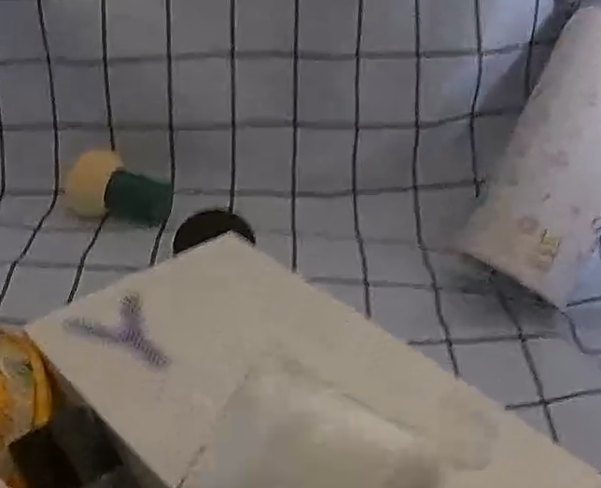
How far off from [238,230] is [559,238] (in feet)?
0.469

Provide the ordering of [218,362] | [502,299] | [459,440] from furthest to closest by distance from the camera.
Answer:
[502,299]
[218,362]
[459,440]

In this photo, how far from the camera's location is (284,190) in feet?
1.293

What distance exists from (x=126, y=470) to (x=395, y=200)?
0.249 meters

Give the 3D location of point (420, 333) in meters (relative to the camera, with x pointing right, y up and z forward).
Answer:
(0.054, -0.039, 0.309)

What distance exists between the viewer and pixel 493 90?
363 mm

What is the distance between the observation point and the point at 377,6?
35.3 cm

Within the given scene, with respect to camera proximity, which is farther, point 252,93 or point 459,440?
point 252,93

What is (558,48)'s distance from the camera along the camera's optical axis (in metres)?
0.325

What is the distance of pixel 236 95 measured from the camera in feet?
1.235

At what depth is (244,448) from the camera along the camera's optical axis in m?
0.114

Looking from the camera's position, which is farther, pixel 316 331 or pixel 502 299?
pixel 502 299

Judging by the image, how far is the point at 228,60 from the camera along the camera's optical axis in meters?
0.368

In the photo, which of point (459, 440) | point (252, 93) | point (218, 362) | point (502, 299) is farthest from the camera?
point (252, 93)

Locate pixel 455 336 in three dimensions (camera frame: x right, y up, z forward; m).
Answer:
(0.070, -0.041, 0.308)

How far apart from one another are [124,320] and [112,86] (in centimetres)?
19.0

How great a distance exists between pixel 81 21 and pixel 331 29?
132 mm

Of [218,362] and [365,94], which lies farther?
[365,94]

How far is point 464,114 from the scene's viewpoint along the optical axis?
0.370m

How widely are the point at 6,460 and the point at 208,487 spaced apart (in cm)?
9.6

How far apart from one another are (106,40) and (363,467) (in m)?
0.310

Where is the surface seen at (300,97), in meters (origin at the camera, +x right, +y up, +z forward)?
(0.000, 0.080, 0.377)

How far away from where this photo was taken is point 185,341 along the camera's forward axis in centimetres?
21.2
